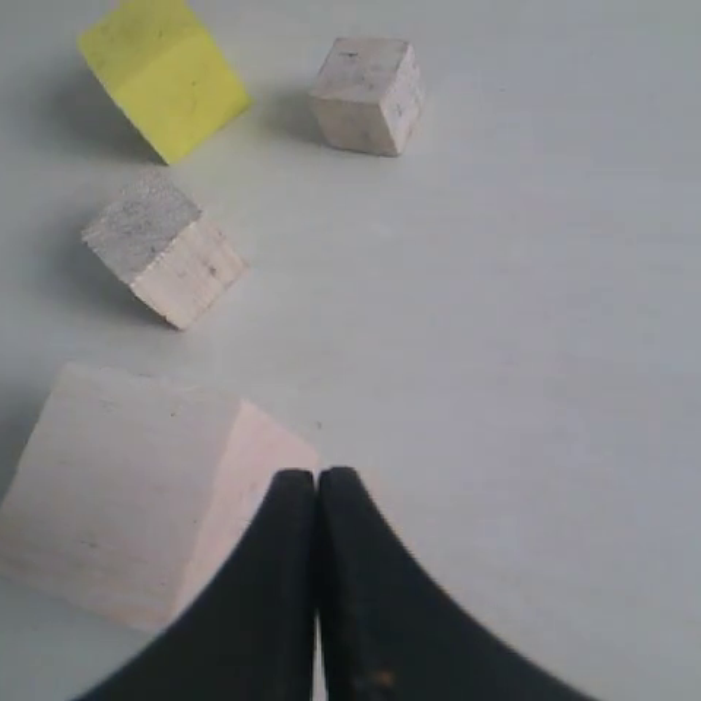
Query: If a flash went off at the camera, which object would its light reach first, the yellow cube at <152, 54> or the large pale wood cube at <145, 473>?
Result: the large pale wood cube
Query: If a crop box centered on the smaller cube at <365, 98> were slid until it was centered on the smallest bare wood cube at <155, 240>, would it slide right or left?
Result: left
Query: Which edge of the smallest bare wood cube at <155, 240>, right or left as the camera sees it, should a person grab to hold it at the end farthest from the gripper?
Result: left
Query: Which way would a fan aimed from the yellow cube at <152, 54> at the smaller cube at <365, 98> push the air, right or left as seen by the camera?
Result: right
Query: If the photo is revealed on screen with a downward wipe, which of the yellow cube at <152, 54> or the large pale wood cube at <145, 473> shows up first?
Result: the yellow cube
Query: If the photo is trimmed a little at a time from the bottom, which of the smaller cube at <365, 98> or the large pale wood cube at <145, 473> gets cut off first?
Result: the large pale wood cube
